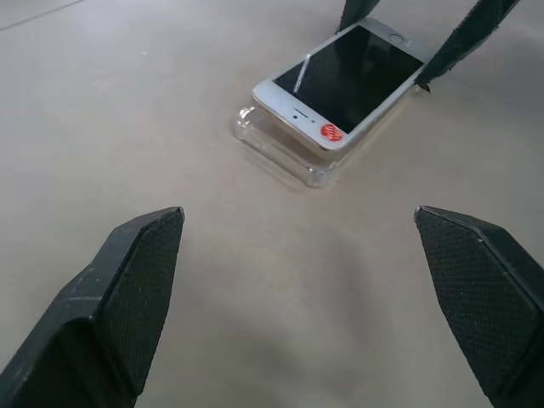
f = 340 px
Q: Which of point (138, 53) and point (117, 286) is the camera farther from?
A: point (138, 53)
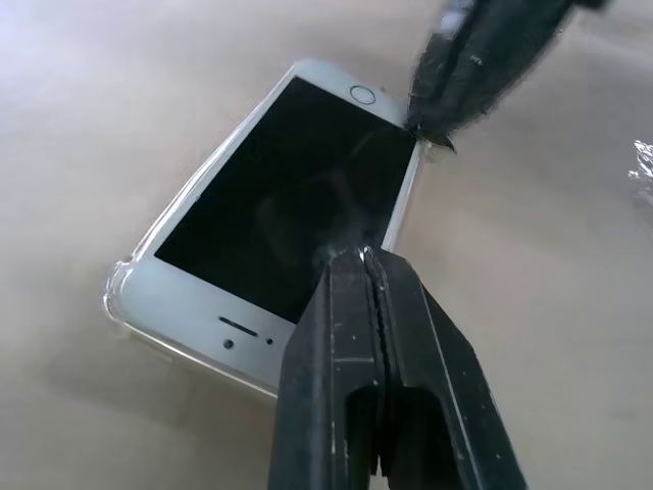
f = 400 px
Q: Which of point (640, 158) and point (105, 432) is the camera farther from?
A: point (640, 158)
